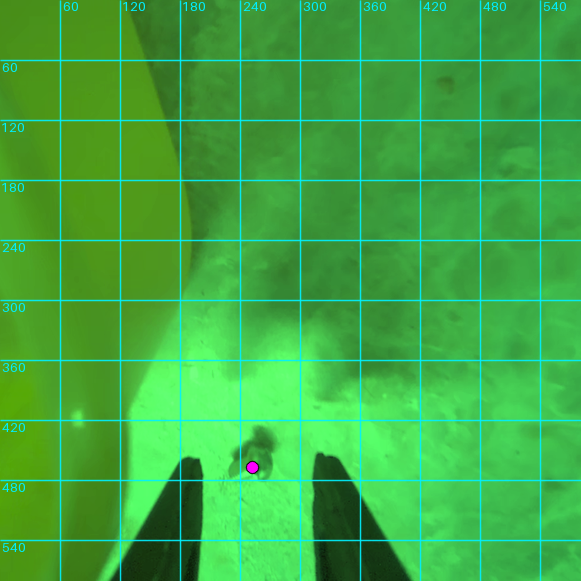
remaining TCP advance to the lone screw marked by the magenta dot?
Roughly 1.7 cm.
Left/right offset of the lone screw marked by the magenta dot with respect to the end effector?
0.2 cm to the left, approximately.
